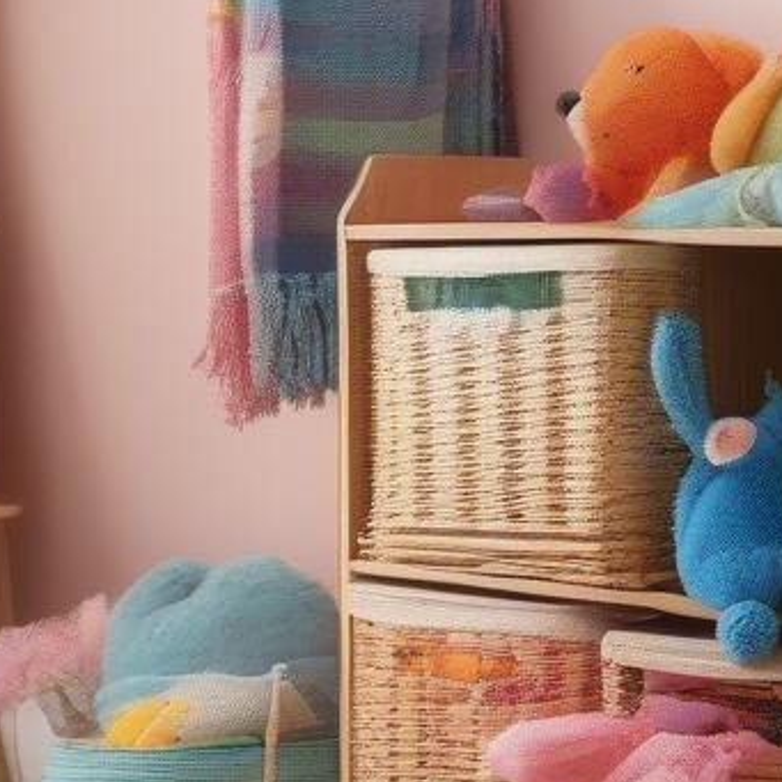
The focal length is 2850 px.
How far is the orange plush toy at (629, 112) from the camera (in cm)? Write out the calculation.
Edge pixels: (682, 28), (588, 221)
Physical size ≈ 18.8 cm
Size in the image = √((682 - 588)² + (221 - 28)²) = 215 px
Depth = focal length · physical size / size in the image = 2850 · 18.8 / 215 = 249.2 cm
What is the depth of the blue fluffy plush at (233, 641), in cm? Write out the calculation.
Edge pixels: (105, 639), (338, 639)
Physical size ≈ 23.8 cm
Size in the image = 338 - 105 = 233 px
Depth = focal length · physical size / size in the image = 2850 · 23.8 / 233 = 291.1 cm
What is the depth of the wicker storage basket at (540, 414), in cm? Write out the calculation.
Edge pixels: (520, 242), (520, 578)
Physical size ≈ 28.6 cm
Size in the image = 578 - 242 = 336 px
Depth = focal length · physical size / size in the image = 2850 · 28.6 / 336 = 242.6 cm
